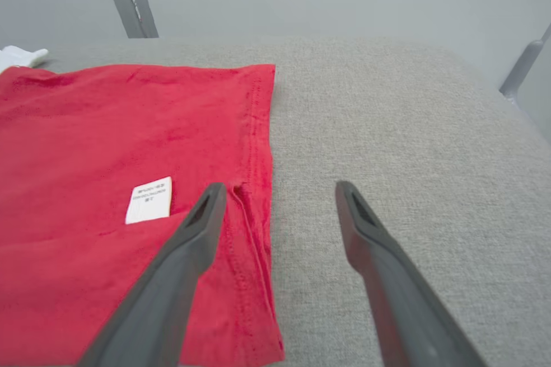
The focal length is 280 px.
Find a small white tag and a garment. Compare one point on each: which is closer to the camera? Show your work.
Small white tag: pixel (149, 206), depth ≈ 17.3 cm
Garment: pixel (39, 142), depth ≈ 21.8 cm
Comparison: 17.3 < 21.8
Answer: small white tag
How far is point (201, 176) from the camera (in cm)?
18.7
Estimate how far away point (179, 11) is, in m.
0.631
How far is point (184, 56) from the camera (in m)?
0.323
